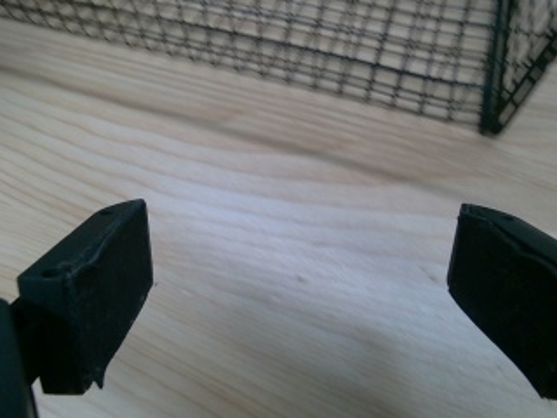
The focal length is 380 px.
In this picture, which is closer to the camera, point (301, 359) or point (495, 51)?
point (301, 359)

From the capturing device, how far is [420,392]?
0.119 meters

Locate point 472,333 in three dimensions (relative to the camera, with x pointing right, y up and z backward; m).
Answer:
(0.065, -0.042, -0.128)

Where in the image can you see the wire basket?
(387, 53)

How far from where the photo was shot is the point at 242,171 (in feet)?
0.535

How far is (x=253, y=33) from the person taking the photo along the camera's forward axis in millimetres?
209

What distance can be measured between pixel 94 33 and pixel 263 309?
0.187 meters

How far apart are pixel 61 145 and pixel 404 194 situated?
15.5 cm

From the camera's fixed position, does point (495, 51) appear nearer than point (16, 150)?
No

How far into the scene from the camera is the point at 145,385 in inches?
4.72

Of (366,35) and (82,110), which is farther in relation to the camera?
(366,35)

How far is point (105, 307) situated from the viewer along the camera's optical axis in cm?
7.0

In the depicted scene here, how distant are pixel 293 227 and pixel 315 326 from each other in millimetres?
39

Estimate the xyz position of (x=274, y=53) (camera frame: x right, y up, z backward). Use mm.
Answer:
(-2, 83, -201)

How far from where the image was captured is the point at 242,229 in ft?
0.487

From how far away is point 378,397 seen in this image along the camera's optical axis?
0.387 feet

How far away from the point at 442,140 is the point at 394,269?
0.224ft

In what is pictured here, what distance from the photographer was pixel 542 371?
0.223ft
